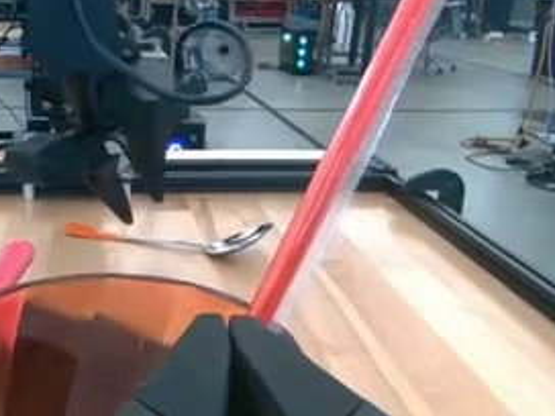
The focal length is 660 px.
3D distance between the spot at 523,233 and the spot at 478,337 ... 277 centimetres
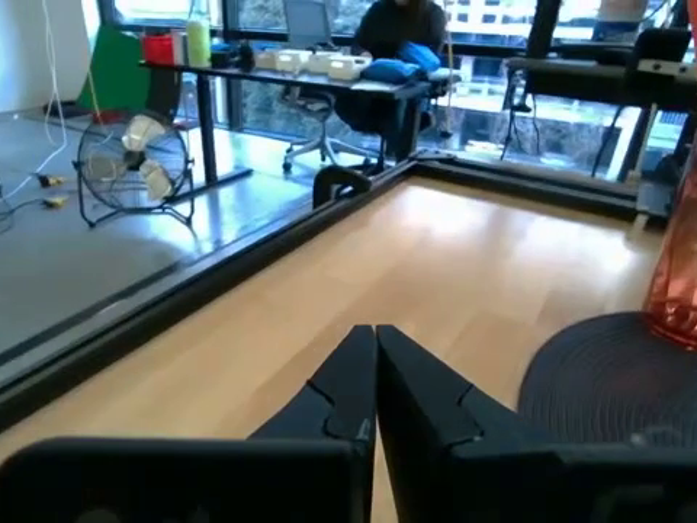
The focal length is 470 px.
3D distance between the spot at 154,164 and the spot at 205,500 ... 275 centimetres
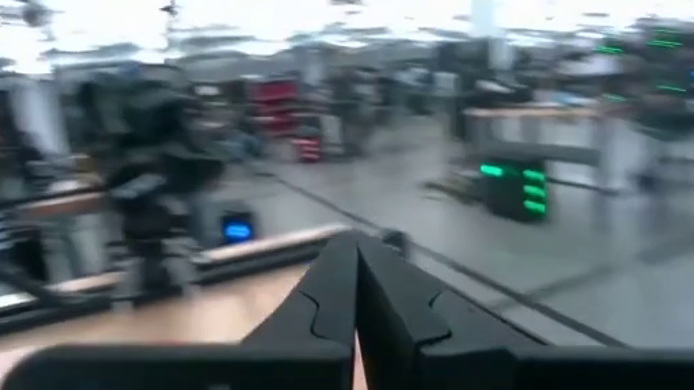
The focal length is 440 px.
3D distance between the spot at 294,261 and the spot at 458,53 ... 383 centimetres
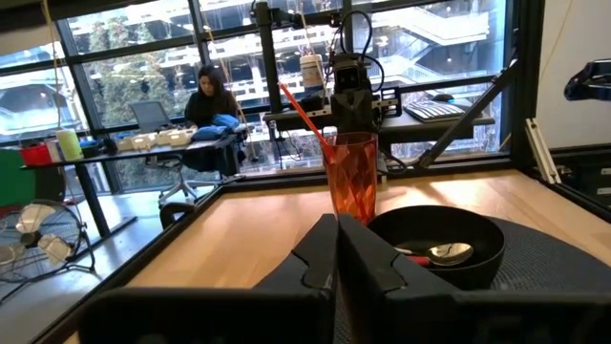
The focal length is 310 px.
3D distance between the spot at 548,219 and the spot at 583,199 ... 9 centimetres
